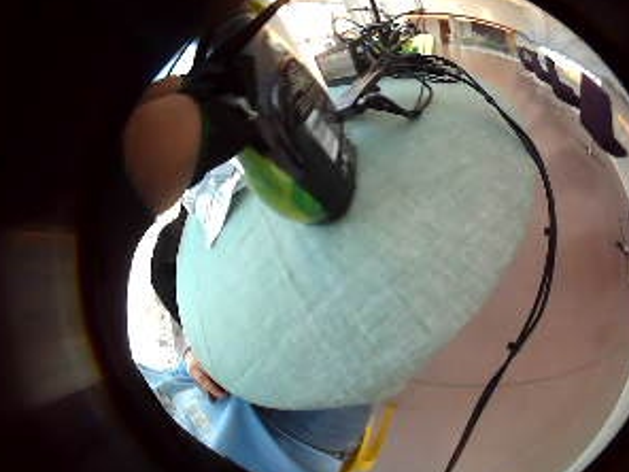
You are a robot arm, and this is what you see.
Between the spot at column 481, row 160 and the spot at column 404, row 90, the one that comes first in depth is the spot at column 481, row 160.
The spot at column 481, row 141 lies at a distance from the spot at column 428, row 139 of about 0.048 m.
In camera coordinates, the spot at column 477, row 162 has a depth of 0.081 m.
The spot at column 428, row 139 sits 0.112 m from the camera.
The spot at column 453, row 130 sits 0.097 m from the camera.
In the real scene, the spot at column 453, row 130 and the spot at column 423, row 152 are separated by 0.038 m, point to point.
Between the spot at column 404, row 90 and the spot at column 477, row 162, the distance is 0.146 m.
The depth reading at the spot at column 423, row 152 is 0.112 m.
